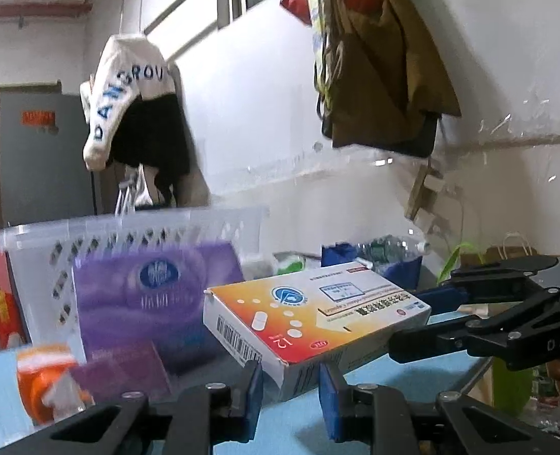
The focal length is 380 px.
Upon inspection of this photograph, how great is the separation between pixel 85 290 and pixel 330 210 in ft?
3.04

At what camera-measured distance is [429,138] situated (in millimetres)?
772

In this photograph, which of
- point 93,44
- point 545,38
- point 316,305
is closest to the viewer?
point 316,305

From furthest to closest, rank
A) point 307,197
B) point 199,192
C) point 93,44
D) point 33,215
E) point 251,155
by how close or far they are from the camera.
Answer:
1. point 93,44
2. point 33,215
3. point 199,192
4. point 251,155
5. point 307,197

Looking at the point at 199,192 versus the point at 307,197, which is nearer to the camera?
the point at 307,197

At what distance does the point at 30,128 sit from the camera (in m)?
2.29

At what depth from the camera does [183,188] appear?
1673mm

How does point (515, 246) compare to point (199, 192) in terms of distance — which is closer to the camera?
point (515, 246)

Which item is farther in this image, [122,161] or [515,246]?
[122,161]

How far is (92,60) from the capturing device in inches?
100.17

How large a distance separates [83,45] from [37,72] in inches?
18.97

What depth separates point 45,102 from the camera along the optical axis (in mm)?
2375

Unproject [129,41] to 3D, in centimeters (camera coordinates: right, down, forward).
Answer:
(-64.1, -82.5, 140.6)

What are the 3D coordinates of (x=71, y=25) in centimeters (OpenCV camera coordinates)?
(-182.6, -187.0, 263.7)

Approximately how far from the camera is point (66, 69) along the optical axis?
2642mm

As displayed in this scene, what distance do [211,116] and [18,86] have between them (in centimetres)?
212.9

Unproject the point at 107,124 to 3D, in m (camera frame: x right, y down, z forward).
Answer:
(-0.633, -0.401, 1.270)

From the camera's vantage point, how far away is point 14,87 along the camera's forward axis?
232.2 centimetres

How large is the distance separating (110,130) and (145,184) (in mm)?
364

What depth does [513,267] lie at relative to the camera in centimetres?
24.3

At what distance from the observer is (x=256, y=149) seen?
1.30 meters

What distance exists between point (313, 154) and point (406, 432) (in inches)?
43.03

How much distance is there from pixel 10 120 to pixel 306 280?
2.92 metres
